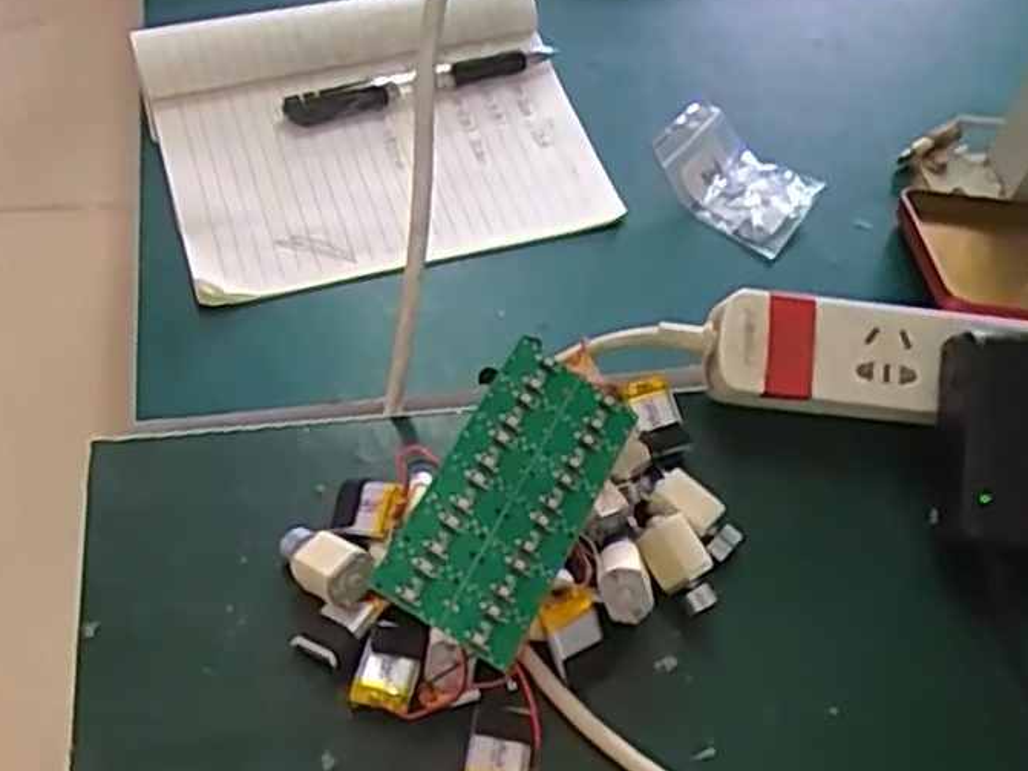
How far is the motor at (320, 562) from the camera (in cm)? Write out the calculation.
Edges: (279, 542), (368, 588)
True size ≈ 3.5 cm
Size in the image = sqrt((368 - 279)^2 + (588 - 542)^2) = 100 px
Focal length ≈ 1090 px
Distance = focal length * true size / size in the image = 1090 * 3.5 / 100 = 38.1 cm
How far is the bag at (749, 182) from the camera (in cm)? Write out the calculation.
Edges: (662, 129), (799, 228)
True size ≈ 8.1 cm
Size in the image = sqrt((799 - 662)^2 + (228 - 129)^2) = 169 px
Distance = focal length * true size / size in the image = 1090 * 8.1 / 169 = 52.2 cm
